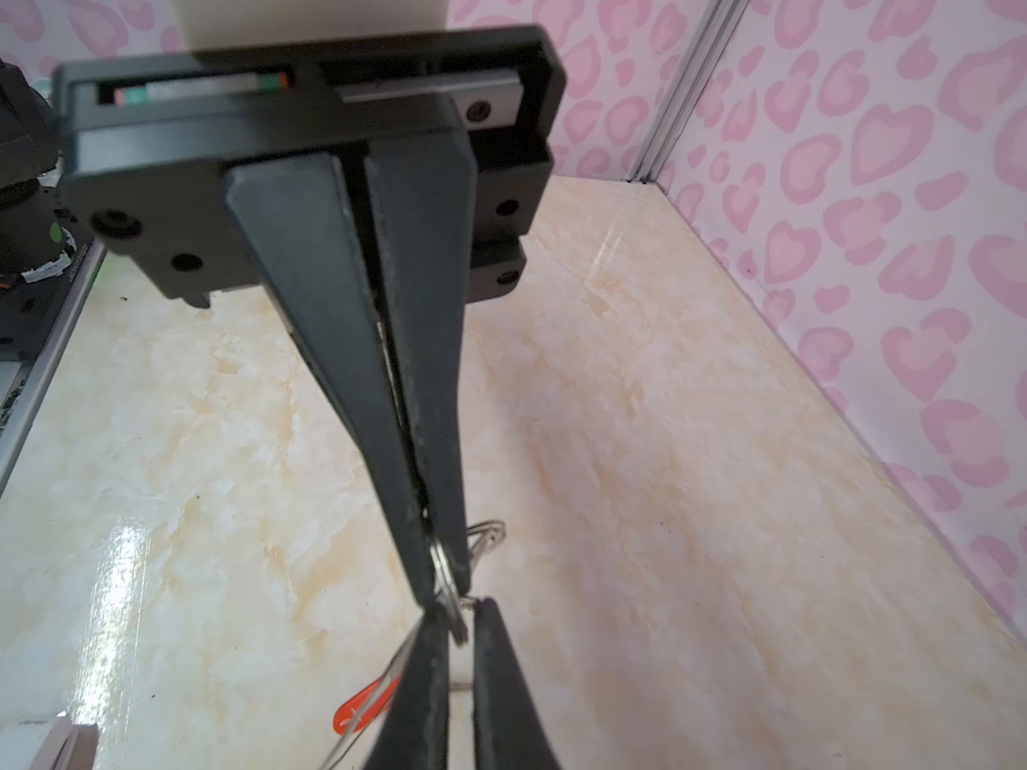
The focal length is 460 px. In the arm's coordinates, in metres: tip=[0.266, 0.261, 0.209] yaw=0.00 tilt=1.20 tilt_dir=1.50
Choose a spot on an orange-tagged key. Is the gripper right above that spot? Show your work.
Orange-tagged key: at (339, 726)
Going straight down, the gripper lands at: (455, 625)
Offset right in the picture ~ -0.025 m
Offset up in the picture ~ 0.002 m
Picture right, in the arm's axes = (cos(yaw), sin(yaw)) = (cos(0.00), sin(0.00)) = (1.000, 0.000)
Picture up, in the arm's axes = (-sin(yaw), cos(yaw)) = (0.000, 1.000)
Move = offset right * picture right + offset up * picture up = -0.025 * (1.000, 0.000) + 0.002 * (0.000, 1.000) = (-0.025, 0.002) m
New position = tip + move = (0.266, 0.261) + (-0.025, 0.002) = (0.241, 0.263) m
Distance to move = sqrt((-0.025)**2 + 0.002**2) = 0.025 m
Lined up (within 0.02 m)? 0.025 >= 0.02, so no
